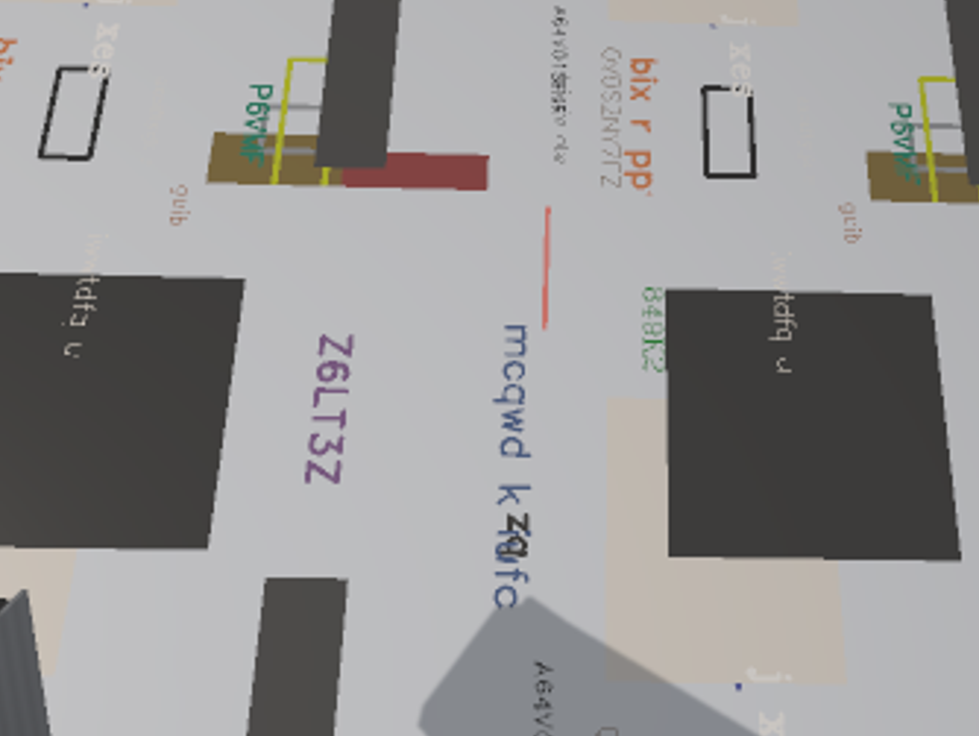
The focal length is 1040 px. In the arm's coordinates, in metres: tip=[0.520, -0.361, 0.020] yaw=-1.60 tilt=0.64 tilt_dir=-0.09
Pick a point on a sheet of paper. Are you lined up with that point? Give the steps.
Sheet of paper: at (581, 450)
Where the gripper would land if lowered vertically: (583, 678)
Offset right in the picture ≈ -0.001 m
Offset up in the picture ≈ 0.029 m
Picture right, in the arm's axes = (cos(yaw), sin(yaw)) = (cos(-1.60), sin(-1.60)) = (-0.029, -1.000)
Picture up, in the arm's axes = (-sin(yaw), cos(yaw)) = (1.000, -0.029)
Move = offset right × picture right + offset up × picture up = -0.001 × (-0.029, -1.000) + 0.029 × (1.000, -0.029) = (0.029, 0.000) m
New position = tip + move = (0.520, -0.361) + (0.029, 0.000) = (0.549, -0.361) m
Distance to move = √(0.029² + 0.000²) = 0.029 m
Lined up (within 0.02 m)? 0.029 ≥ 0.02, so no
